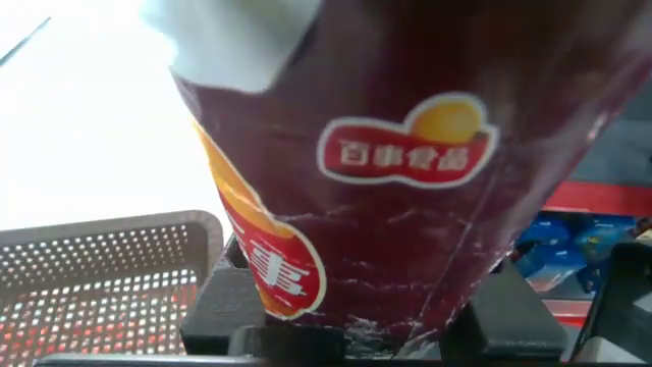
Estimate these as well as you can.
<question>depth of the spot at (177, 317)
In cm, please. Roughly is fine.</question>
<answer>38 centimetres</answer>
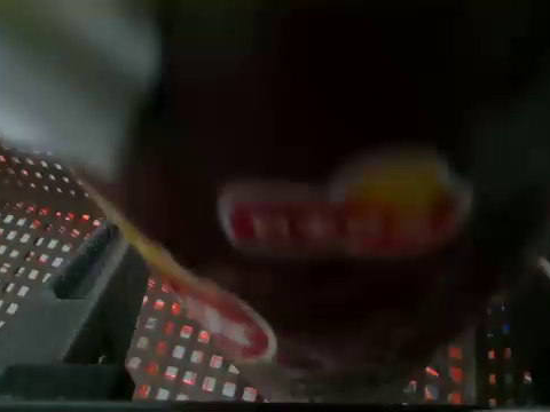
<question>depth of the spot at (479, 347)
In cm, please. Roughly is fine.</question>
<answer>19 centimetres</answer>
